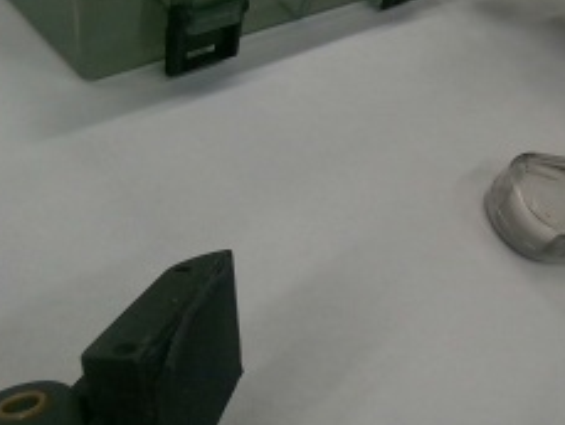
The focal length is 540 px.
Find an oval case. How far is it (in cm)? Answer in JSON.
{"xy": [563, 208], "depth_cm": 20.0}
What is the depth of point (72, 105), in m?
0.160
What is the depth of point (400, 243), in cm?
18.4
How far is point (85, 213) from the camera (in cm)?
14.5
